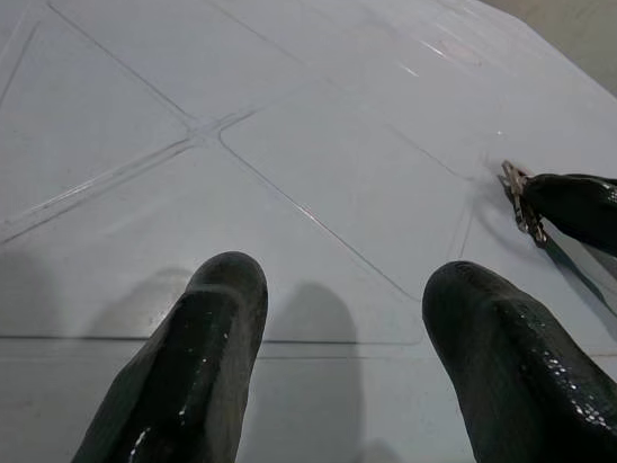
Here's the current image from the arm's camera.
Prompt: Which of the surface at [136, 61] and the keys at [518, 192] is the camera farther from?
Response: The keys at [518, 192]

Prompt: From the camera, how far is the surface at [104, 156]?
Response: 0.145 m

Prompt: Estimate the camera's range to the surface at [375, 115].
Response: 0.252 m

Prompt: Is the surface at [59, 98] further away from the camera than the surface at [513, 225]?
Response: No

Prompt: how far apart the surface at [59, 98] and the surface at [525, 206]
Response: 0.223 m

